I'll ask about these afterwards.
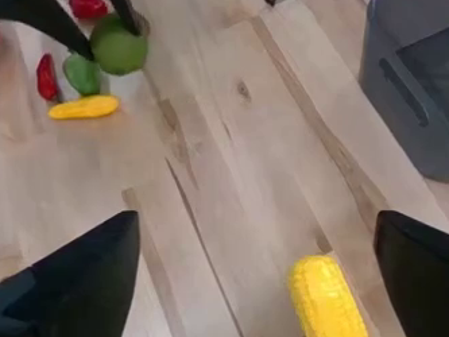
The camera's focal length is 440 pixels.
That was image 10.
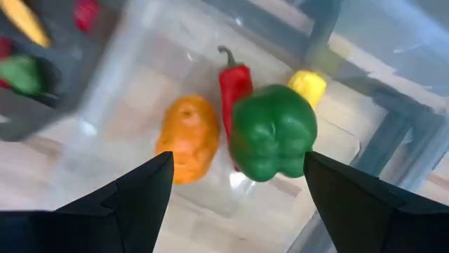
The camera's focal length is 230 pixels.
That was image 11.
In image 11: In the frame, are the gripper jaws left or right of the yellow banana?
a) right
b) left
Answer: a)
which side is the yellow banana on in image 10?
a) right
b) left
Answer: a)
